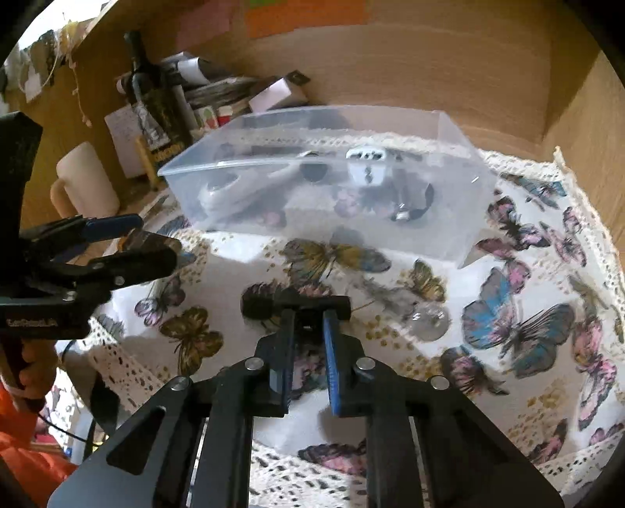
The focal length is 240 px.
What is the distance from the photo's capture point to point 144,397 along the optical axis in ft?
0.370

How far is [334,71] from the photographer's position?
30.4 cm

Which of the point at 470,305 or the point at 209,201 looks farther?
the point at 209,201

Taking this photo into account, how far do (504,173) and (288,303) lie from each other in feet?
1.080

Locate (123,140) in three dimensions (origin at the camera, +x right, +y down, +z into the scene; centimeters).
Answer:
(-35.5, -23.1, 32.4)

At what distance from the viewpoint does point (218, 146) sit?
24.5cm

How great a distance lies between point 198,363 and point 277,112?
0.279 metres

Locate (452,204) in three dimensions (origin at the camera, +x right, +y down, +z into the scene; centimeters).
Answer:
(8.8, -3.3, 12.3)

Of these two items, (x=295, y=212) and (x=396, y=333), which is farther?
(x=295, y=212)

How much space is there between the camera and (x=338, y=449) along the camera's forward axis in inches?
3.50

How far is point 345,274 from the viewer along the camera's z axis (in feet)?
0.538

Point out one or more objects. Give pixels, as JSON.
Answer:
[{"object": "cream mug", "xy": [84, 184]}]

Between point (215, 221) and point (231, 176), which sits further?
point (215, 221)

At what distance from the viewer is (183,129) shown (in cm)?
30.4

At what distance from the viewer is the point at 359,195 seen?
0.144 metres

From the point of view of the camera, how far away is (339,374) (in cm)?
7.4

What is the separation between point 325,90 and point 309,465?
460mm

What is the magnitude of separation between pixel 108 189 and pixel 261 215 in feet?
1.132
